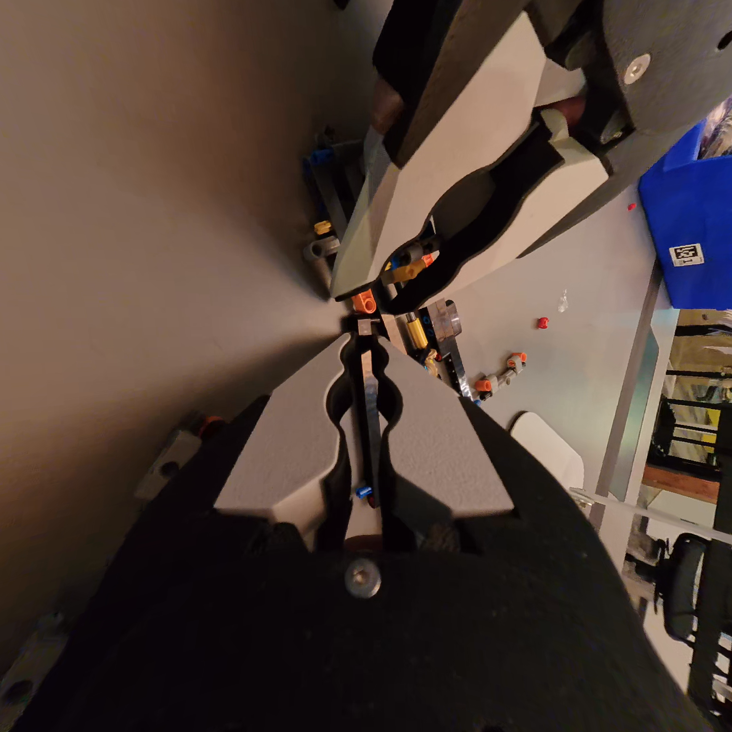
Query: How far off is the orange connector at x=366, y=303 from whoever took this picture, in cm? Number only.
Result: 15.5
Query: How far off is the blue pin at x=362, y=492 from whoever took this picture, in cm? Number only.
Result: 16.2
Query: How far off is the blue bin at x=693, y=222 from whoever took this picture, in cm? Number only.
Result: 38.7
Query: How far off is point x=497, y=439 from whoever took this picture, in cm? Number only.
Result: 8.0
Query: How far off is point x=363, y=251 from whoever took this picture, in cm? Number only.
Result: 11.7
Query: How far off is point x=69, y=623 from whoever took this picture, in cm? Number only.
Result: 10.0
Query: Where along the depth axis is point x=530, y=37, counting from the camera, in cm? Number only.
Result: 7.3
